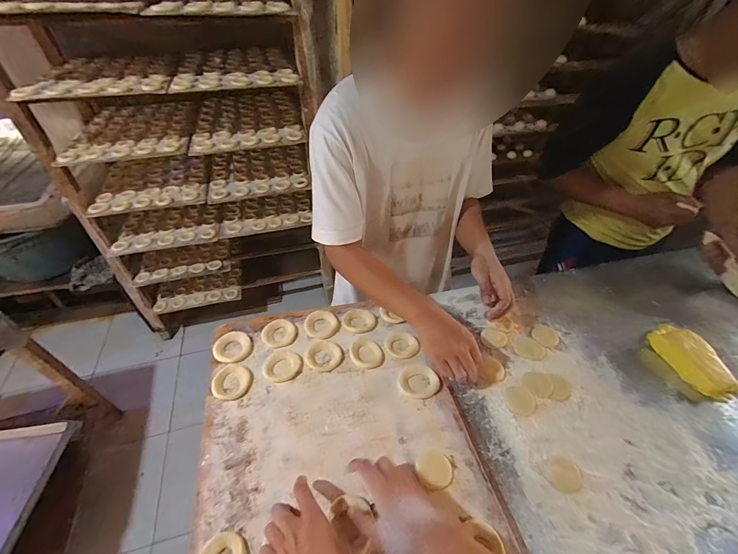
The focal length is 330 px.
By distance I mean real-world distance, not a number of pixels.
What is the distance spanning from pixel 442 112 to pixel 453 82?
61 millimetres

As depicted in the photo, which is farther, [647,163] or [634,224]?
[634,224]

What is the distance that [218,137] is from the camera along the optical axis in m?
1.26

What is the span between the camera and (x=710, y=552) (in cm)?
45.6

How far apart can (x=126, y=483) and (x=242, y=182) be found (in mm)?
1317

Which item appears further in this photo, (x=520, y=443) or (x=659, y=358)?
(x=659, y=358)

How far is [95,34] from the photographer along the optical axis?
1310 mm

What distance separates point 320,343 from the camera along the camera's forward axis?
670 mm

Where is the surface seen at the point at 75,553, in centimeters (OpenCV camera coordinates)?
(-97.3, 91.8, 109.3)

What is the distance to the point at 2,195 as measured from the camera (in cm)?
138.4

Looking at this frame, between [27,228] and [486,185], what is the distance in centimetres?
174.5

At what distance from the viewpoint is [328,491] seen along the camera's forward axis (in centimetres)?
48.8

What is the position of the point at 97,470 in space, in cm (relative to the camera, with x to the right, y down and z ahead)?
(-103.7, 73.9, 125.9)

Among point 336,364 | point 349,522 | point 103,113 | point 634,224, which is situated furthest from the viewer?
point 103,113

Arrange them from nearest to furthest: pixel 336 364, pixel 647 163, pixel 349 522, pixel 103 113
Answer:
1. pixel 349 522
2. pixel 336 364
3. pixel 647 163
4. pixel 103 113

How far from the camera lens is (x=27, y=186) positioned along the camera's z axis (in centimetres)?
144.0

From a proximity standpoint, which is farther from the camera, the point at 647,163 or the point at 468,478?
the point at 647,163

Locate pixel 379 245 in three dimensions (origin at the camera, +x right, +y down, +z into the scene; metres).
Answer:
(0.023, -0.074, 0.761)

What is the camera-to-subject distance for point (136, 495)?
1.31 m

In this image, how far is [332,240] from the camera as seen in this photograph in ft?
2.27

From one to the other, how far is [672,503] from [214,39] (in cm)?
200.8

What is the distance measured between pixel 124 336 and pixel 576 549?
225.0cm

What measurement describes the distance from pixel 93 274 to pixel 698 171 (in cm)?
221.6
